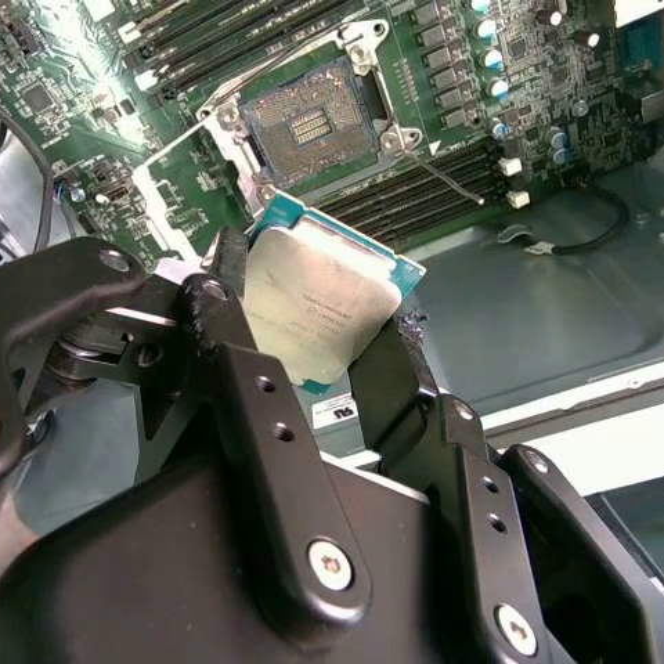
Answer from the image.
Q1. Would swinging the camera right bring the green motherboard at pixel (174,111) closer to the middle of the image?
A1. no

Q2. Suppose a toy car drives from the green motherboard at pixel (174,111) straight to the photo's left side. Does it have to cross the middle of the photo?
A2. no

